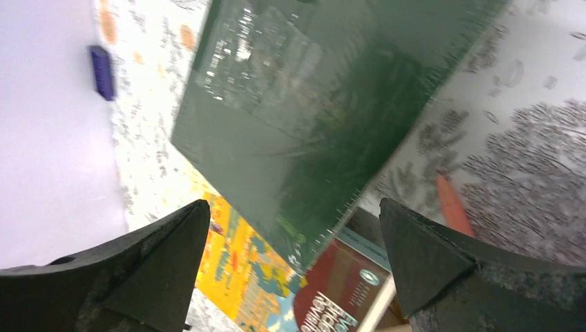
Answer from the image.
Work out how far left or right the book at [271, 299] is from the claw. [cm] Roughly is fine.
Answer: left by 2
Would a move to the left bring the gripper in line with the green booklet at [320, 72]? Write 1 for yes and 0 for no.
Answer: 0
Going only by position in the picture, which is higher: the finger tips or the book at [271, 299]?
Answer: the finger tips
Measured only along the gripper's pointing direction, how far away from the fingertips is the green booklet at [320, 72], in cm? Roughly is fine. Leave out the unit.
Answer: 6
